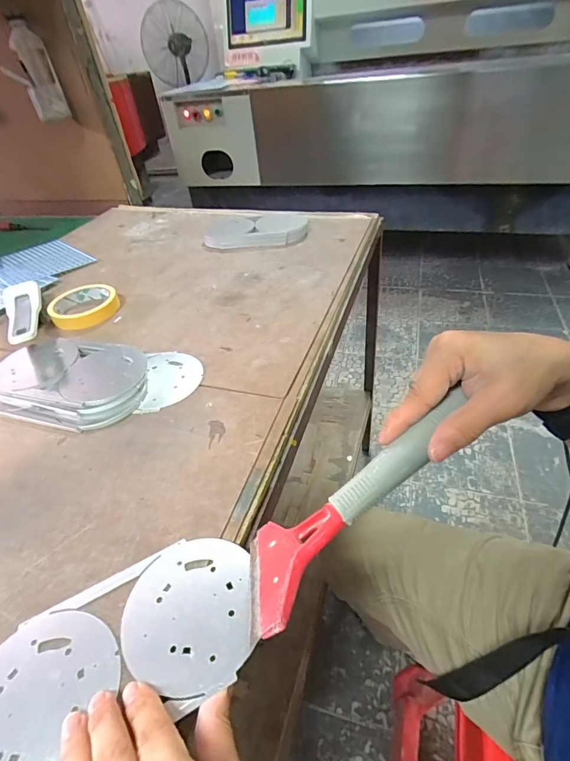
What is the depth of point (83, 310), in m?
0.569
